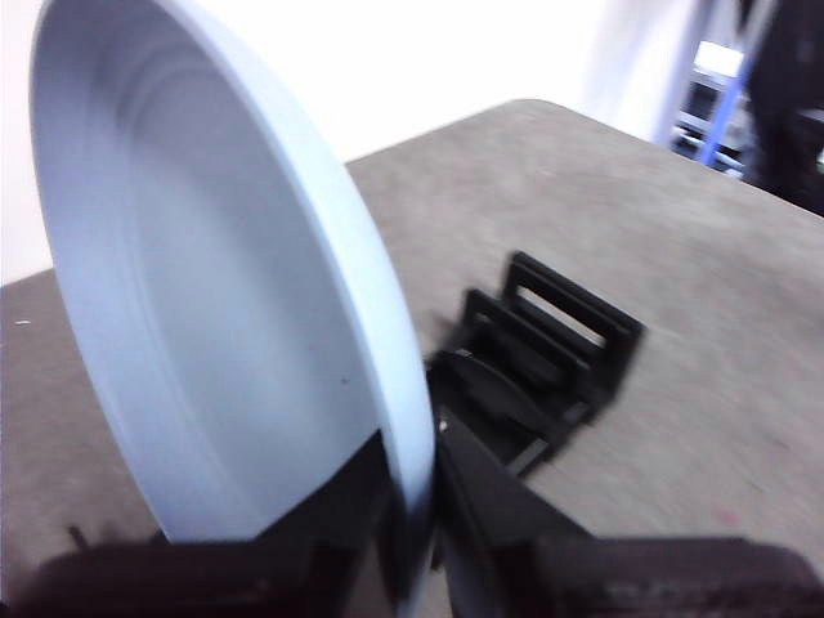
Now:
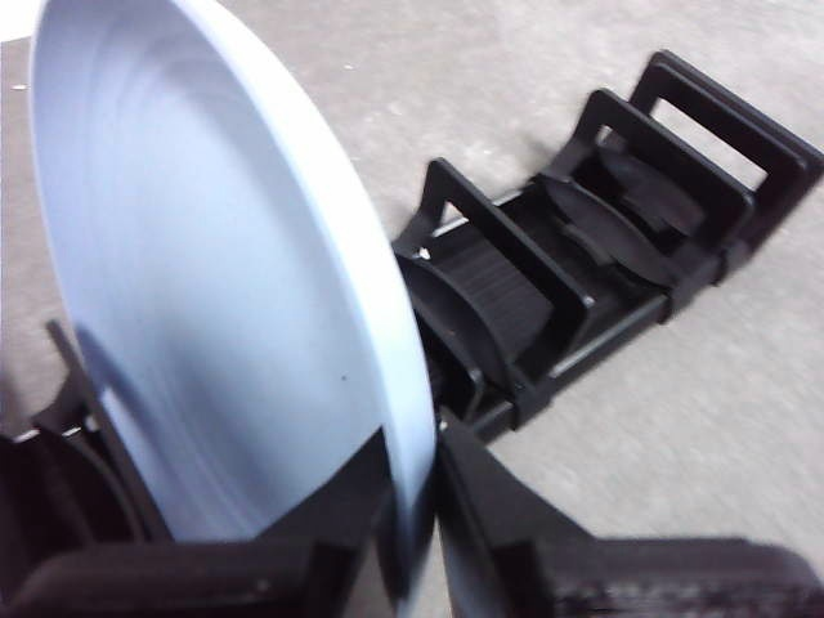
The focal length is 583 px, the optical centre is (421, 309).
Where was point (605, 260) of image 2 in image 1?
[499, 415]
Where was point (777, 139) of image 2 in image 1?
[606, 312]
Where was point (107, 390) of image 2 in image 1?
hidden
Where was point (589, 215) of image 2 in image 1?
[482, 380]
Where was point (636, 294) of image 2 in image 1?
[523, 442]
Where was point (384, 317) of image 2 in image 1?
moved
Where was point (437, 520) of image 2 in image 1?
on the gripper
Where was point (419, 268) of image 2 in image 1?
hidden
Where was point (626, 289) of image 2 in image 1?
[515, 439]
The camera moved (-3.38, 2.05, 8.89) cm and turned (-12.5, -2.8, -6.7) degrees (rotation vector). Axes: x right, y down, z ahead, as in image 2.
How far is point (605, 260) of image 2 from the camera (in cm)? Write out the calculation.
Same point in image 1: (499, 415)
Lens distortion: small
Corrected for the turn = (499, 415) rotated by (12.5, 2.8, 6.7) degrees = (521, 297)
Parallax in x = 521 − 605 = -84 px
Pixels from centre = 521 − 421 = 100 px
Depth = (focal length × move right − pixels from centre × move ahead) ÷ parallax = (583 × (-3.38) − 100 × 8.89) ÷ (-84) = (-1970.54 − 889) ÷ (-84) = -2859.54 ÷ (-84) = 34.0 cm
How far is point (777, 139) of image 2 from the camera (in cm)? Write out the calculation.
Same point in image 1: (606, 312)
Lens distortion: small
Corrected for the turn = (606, 312) rotated by (12.5, 2.8, 6.7) degrees = (648, 207)
Parallax in x = 648 − 777 = -129 px
Pixels from centre = 648 − 421 = 227 px
Depth = (focal length × move right − pixels from centre × move ahead) ÷ parallax = (583 × (-3.38) − 227 × 8.89) ÷ (-129) = (-1970.54 − 2018.03) ÷ (-129) = -3988.57 ÷ (-129) = 30.9 cm
